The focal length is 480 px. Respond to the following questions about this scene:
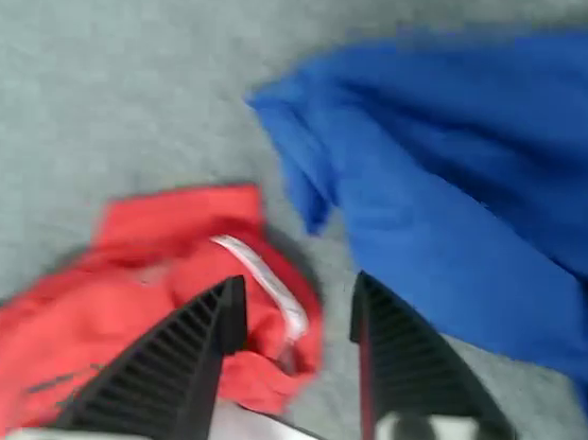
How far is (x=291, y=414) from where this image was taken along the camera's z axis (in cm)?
28.2

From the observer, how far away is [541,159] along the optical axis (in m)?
0.240

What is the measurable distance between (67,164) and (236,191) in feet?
0.395

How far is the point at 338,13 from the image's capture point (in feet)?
0.855

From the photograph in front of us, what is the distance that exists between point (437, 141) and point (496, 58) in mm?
48

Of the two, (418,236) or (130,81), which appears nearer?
(418,236)

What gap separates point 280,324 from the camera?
0.237 metres

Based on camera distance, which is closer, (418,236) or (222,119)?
(418,236)

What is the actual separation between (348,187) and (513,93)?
0.300 feet

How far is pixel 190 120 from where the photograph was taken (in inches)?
11.19

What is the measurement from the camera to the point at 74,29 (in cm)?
29.7

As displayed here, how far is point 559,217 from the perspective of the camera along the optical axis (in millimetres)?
238

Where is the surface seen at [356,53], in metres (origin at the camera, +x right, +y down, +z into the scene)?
(0.032, -0.086, 0.248)

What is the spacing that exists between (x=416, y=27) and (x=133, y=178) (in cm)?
18.7

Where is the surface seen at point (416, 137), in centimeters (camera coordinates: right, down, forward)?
(6.4, -4.3, 25.2)

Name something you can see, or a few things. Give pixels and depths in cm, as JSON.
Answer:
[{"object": "white label", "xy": [261, 282], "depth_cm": 23.9}]

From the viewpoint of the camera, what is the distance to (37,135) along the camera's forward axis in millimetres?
310

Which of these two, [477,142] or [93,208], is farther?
[93,208]
